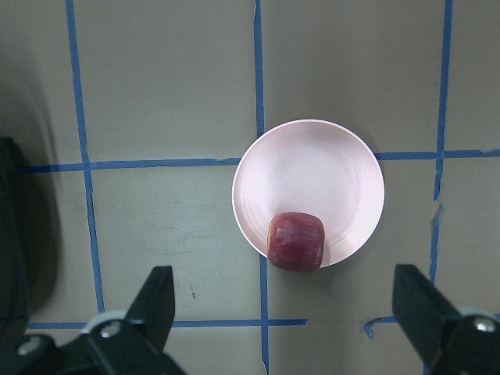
Input: is a 30 mm opening between the fingers wide enough for the apple? Return JSON.
Output: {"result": false}
Input: Regarding the picture, is the apple down or up from the plate near x=311, y=167? Return JSON.
Output: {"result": "down"}
